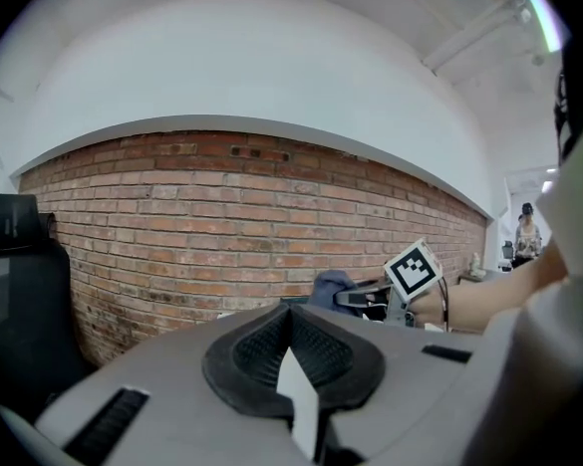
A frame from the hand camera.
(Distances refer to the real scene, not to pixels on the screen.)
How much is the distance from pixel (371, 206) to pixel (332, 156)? ~294 mm
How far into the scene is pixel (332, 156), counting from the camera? ~603 mm
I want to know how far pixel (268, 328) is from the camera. ~65 mm
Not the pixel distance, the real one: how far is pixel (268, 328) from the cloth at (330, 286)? ~245 mm
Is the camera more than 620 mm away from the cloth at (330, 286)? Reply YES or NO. NO
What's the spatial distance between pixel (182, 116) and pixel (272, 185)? ~395 mm
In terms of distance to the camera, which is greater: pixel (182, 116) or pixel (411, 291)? pixel (182, 116)
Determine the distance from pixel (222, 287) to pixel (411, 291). ~570 mm
